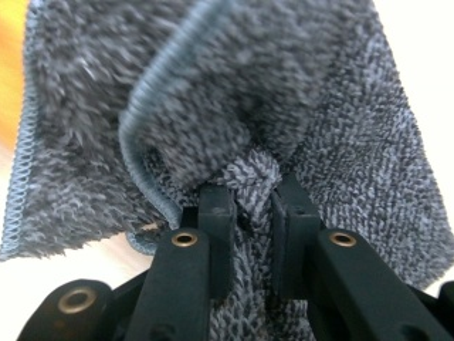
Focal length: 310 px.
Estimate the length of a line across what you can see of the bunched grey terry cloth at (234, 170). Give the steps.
Actual span ≈ 13.9 cm
Opposite edges: (13, 170), (432, 170)
Span in pixels = 432 - 13 = 419 px
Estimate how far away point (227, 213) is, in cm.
7.7
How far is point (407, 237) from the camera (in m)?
0.118
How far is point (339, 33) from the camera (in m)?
0.083
